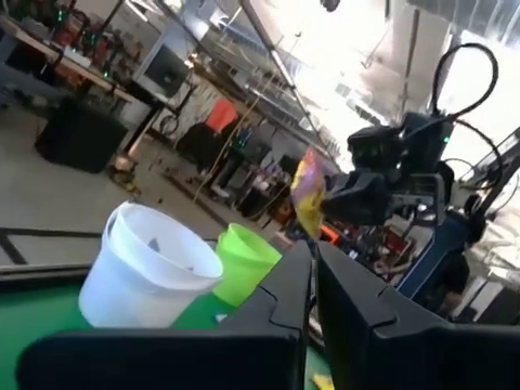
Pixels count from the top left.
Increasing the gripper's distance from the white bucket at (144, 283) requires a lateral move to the right.
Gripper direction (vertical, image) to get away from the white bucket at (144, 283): up.
